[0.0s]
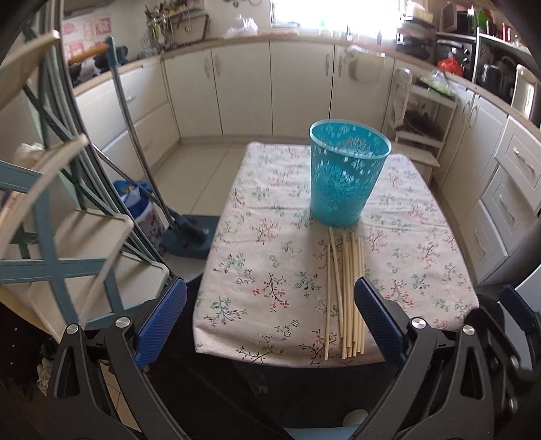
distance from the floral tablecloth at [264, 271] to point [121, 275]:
37 cm
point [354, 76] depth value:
89 cm
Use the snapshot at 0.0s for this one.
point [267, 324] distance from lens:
25 cm
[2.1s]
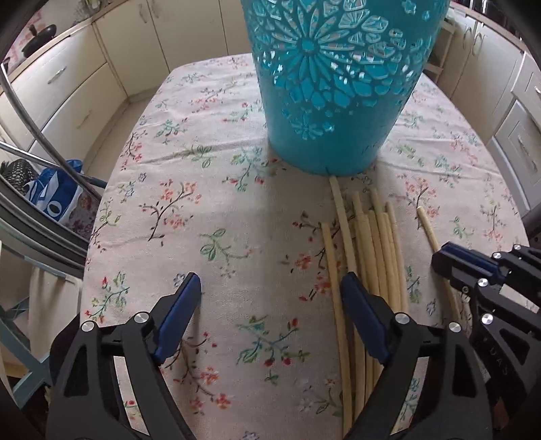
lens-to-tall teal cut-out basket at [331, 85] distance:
8 cm
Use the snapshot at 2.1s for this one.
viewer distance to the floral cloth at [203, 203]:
15 cm
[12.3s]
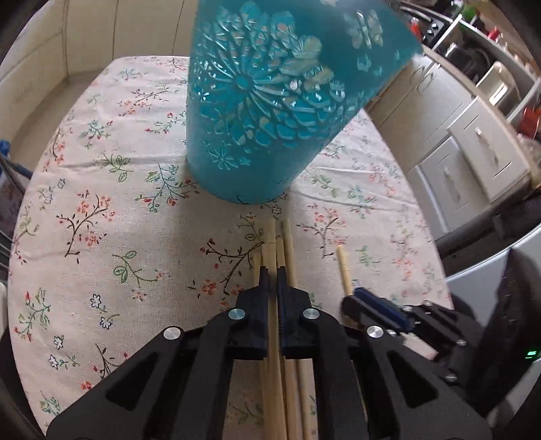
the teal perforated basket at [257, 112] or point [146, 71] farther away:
point [146, 71]
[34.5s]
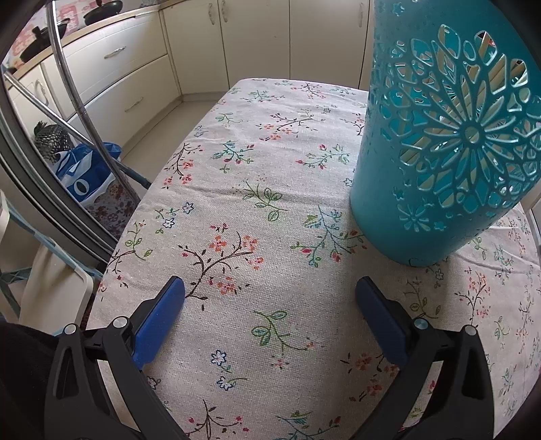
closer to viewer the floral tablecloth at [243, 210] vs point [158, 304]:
point [158, 304]
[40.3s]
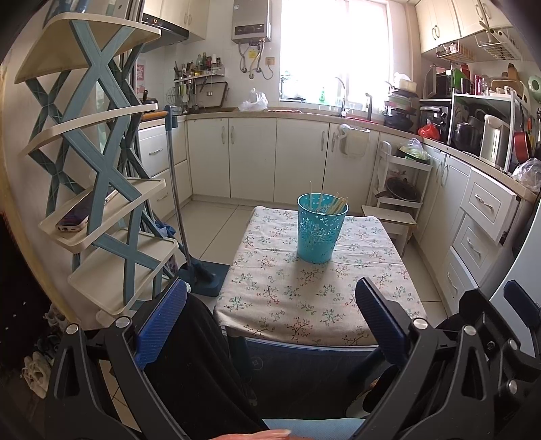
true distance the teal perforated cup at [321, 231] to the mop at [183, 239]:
55 cm
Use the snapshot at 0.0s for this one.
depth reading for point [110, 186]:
41 cm
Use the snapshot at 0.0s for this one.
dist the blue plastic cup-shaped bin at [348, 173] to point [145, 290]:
45 cm
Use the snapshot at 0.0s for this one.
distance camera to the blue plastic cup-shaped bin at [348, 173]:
27 cm
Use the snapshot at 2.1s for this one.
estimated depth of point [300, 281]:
12 cm
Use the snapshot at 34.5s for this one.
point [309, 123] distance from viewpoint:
21 cm
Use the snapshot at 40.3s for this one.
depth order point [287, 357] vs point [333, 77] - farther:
point [333, 77]
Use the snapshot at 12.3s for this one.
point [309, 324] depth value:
7 cm
